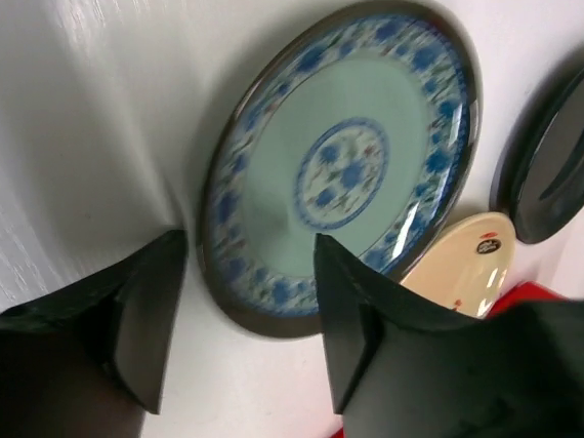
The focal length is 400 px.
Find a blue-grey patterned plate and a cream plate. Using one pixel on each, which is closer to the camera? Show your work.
Blue-grey patterned plate: at (348, 141), depth ≈ 16.9 cm
Cream plate: at (460, 274), depth ≈ 29.0 cm
Compare the depths: 16.9 < 29.0
Answer: blue-grey patterned plate
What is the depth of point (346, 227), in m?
0.19
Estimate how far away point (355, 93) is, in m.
0.16
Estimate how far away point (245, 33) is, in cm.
13.0
